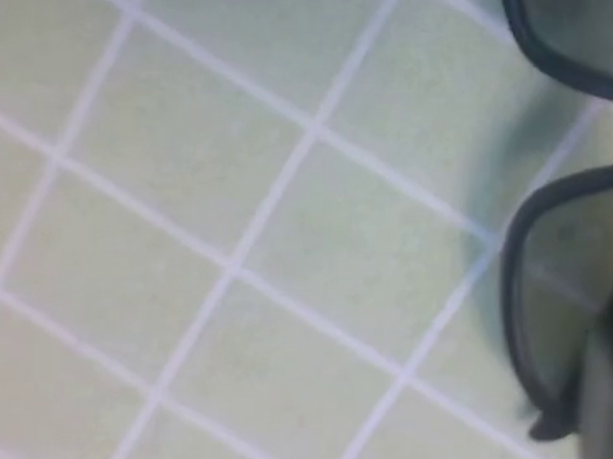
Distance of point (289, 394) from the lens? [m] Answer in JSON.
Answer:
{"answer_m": 0.241}
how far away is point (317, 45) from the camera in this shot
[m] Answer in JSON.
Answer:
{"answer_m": 0.216}
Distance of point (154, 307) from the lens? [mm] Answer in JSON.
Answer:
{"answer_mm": 242}
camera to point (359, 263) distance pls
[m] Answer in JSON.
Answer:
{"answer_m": 0.228}
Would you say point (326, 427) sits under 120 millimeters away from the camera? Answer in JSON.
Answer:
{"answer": false}
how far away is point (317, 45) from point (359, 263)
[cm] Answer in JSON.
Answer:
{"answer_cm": 5.1}
